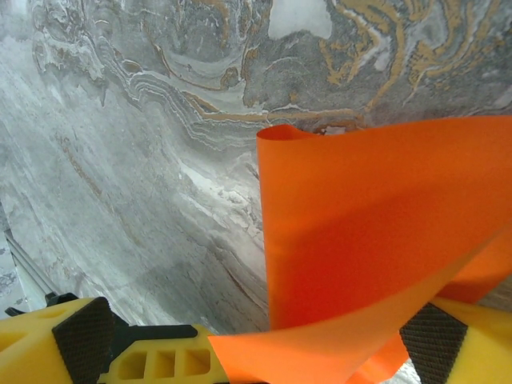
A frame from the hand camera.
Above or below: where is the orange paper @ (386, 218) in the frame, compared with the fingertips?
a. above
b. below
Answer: a
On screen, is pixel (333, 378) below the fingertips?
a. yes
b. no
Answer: a
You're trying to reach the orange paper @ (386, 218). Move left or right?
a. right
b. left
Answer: a
